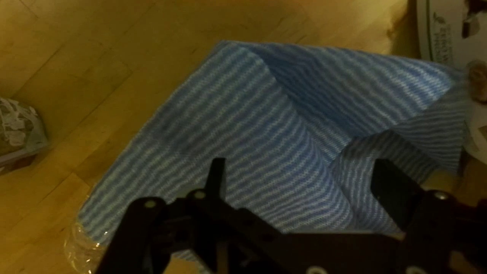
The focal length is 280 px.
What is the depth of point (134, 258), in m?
0.082
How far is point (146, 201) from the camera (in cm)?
10.7
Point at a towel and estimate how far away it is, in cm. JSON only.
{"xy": [228, 121], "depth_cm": 16.2}
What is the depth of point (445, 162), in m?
0.222
